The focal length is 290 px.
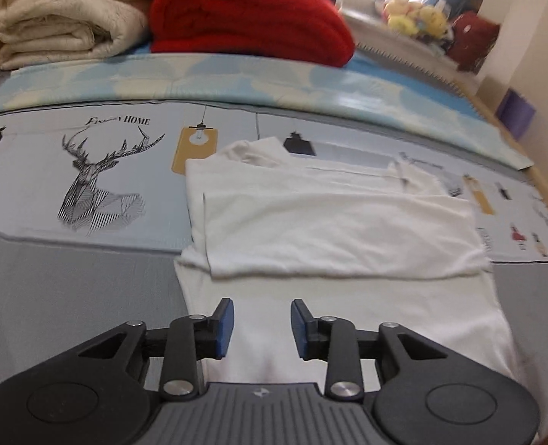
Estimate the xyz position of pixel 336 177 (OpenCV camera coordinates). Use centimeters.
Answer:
(10.1, -7.3, 44.7)

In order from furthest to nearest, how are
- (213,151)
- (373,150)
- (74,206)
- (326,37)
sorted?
(326,37), (373,150), (213,151), (74,206)

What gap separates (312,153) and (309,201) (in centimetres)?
13.2

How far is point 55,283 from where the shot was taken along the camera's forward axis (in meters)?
0.240

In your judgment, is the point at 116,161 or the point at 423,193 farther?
the point at 423,193

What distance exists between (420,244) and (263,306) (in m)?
0.250

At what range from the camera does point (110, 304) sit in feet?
0.810

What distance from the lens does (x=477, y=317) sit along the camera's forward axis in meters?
0.327

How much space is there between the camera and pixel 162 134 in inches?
16.68

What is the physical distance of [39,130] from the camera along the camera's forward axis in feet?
1.240

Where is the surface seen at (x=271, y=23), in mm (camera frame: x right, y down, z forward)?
(-1, -518, 605)

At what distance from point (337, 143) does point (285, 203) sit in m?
0.219

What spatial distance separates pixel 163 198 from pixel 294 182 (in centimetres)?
18.0

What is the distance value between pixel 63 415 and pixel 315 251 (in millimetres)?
312

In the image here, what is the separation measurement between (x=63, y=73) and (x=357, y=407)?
843mm

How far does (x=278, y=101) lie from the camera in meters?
0.544

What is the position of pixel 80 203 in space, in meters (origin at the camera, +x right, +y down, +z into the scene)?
(-0.253, -0.029, 0.311)

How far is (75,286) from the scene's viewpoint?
0.245 meters

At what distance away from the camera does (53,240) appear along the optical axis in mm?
269

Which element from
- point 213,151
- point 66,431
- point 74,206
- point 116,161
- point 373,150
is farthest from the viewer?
point 373,150

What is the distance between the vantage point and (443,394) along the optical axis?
0.164 ft

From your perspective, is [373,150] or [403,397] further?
[373,150]

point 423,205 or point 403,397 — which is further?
point 423,205
